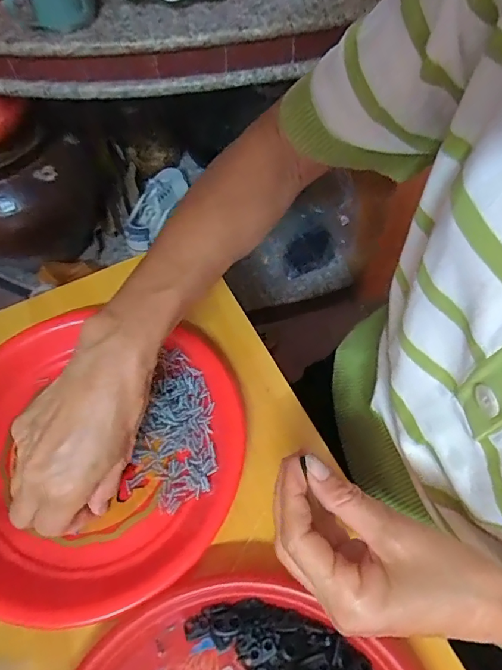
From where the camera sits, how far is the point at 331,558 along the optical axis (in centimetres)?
22.9

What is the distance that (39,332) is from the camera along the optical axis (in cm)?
39.5

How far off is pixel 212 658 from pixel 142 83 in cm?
53.7

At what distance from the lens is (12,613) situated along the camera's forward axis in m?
0.284

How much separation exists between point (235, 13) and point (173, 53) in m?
0.079

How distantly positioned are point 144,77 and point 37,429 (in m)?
0.414

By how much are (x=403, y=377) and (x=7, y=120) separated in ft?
2.394

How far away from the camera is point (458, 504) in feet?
1.008

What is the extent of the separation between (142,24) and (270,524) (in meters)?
0.505

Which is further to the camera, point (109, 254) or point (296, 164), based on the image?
point (109, 254)

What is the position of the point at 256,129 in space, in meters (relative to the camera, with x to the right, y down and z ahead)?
(0.004, -0.152, 0.352)

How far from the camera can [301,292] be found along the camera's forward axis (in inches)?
38.24

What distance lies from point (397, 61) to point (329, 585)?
0.279m

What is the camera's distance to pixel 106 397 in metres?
0.273

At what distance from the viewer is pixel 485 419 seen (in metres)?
0.248

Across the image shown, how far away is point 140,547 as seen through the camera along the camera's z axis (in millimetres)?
326

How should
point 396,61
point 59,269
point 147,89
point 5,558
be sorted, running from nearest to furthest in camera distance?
point 396,61, point 5,558, point 147,89, point 59,269

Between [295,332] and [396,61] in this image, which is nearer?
[396,61]

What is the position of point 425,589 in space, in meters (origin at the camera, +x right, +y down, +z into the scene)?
(0.083, 0.122, 0.218)

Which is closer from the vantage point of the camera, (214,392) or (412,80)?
(412,80)

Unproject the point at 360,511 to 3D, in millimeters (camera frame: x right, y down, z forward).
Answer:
(58, 94, 244)

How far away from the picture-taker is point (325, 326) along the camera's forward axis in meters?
0.954

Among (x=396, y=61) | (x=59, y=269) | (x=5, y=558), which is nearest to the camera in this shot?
(x=396, y=61)
